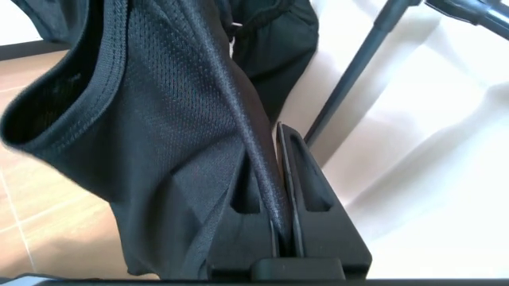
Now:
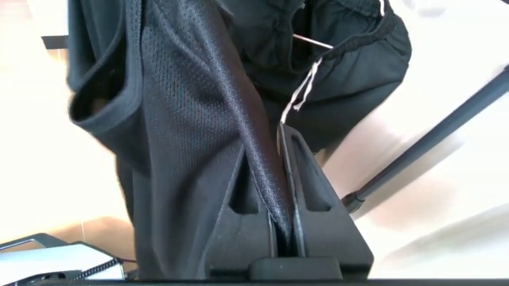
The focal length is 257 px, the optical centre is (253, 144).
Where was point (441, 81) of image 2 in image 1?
[348, 45]
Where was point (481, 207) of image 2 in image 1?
[400, 154]
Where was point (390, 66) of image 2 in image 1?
[301, 37]
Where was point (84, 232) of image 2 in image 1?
[33, 261]
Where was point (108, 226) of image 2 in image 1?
[61, 250]
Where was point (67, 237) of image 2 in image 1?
[13, 271]
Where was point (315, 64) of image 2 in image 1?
[230, 45]
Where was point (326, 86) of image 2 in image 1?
[246, 65]
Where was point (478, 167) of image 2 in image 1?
[391, 118]
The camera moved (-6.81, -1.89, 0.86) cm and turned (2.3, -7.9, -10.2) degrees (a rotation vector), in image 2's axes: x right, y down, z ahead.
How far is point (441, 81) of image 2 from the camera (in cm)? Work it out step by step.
In image 1: (348, 45)
Lens distortion: small
Corrected for the turn = (348, 45) rotated by (-2.3, 7.9, 10.2) degrees = (405, 73)
Disparity in x = 405 - 441 = -36 px
Pixels from centre = 405 - 253 = 152 px
Depth = (focal length * move right - pixels from centre * move ahead) / disparity = (257 * (-6.81) - 152 * 0.86) / (-36) = (-1750.17 - 130.72) / (-36) = -1880.89 / (-36) = 52.2 cm
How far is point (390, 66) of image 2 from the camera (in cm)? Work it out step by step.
In image 1: (301, 37)
Lens distortion: small
Corrected for the turn = (301, 37) rotated by (-2.3, 7.9, 10.2) degrees = (356, 58)
Disparity in x = 356 - 390 = -34 px
Pixels from centre = 356 - 253 = 103 px
Depth = (focal length * move right - pixels from centre * move ahead) / disparity = (257 * (-6.81) - 103 * 0.86) / (-34) = (-1750.17 - 88.58) / (-34) = -1838.75 / (-34) = 54.1 cm
